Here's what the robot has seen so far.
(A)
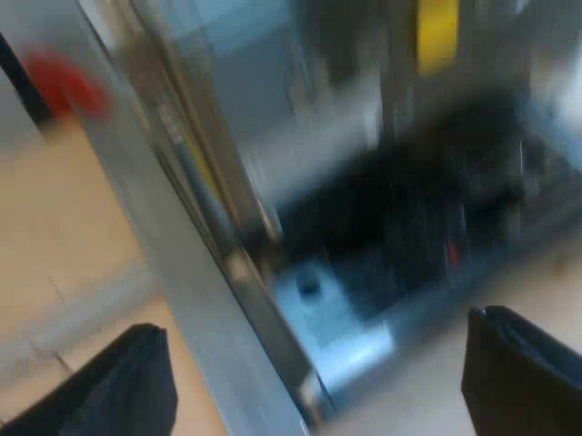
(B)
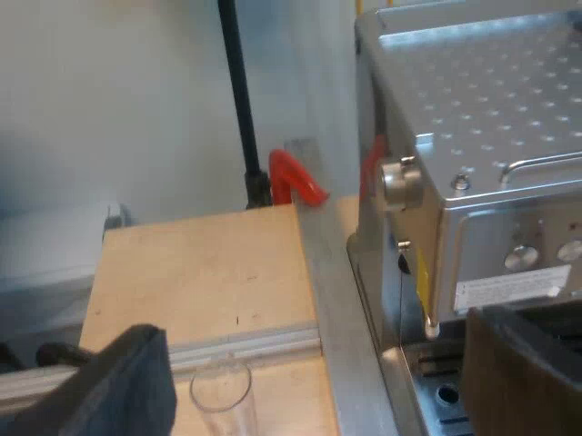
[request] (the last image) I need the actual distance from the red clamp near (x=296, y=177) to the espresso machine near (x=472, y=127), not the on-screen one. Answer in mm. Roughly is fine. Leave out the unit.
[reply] 437
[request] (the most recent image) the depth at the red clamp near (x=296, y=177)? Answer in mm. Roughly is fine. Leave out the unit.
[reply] 744
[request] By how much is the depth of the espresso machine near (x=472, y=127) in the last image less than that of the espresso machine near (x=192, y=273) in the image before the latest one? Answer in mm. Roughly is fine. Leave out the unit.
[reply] 137
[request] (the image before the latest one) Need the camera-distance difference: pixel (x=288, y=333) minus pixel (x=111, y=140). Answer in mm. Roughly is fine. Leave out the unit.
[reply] -144
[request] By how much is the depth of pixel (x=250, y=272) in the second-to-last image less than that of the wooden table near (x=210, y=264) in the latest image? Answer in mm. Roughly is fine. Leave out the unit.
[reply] 285
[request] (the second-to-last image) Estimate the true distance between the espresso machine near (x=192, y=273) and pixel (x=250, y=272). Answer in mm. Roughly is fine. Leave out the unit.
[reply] 50
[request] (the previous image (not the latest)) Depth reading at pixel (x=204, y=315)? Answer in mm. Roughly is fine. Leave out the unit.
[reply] 434
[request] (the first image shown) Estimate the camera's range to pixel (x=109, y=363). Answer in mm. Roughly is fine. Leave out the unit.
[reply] 97
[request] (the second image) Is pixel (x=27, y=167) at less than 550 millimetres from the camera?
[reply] No.
